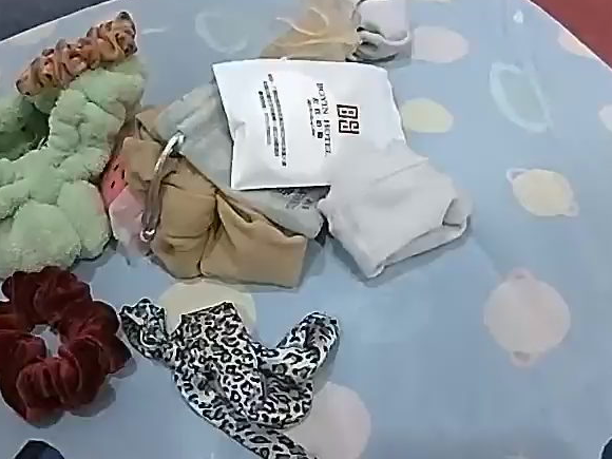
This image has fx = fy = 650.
The physical width of the white paper packet @ (294, 114) comes out to 3 inches.
The z-distance from the camera to the brown scrunchie @ (42, 381) is 11 inches.
Measured point to point, the white paper packet @ (294, 114) and the brown scrunchie @ (42, 381) are 7 inches apart.
